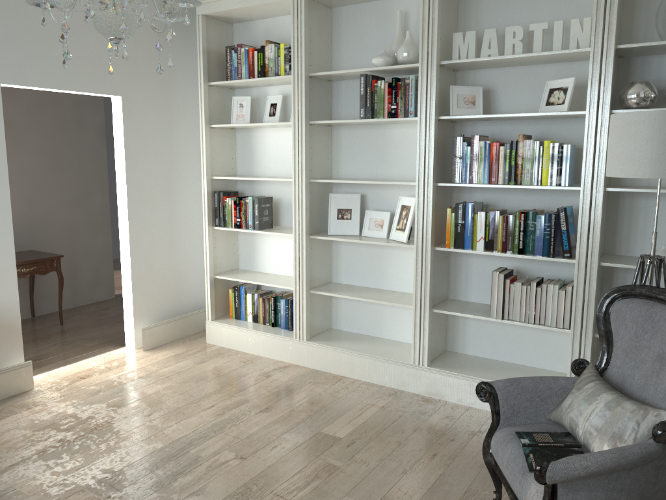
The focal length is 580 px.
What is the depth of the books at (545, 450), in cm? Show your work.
Opposite edges: (523, 452), (584, 452)
True size ≈ 23.7 cm
Apparent size = 584 − 523 = 61 px
Distance = focal length × true size / apparent size = 580 × 23.7 / 61 = 225.3 cm
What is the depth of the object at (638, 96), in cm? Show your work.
Opposite edges: (618, 95), (657, 95)
True size ≈ 20.4 cm
Apparent size = 657 − 618 = 39 px
Distance = focal length × true size / apparent size = 580 × 20.4 / 39 = 303.4 cm
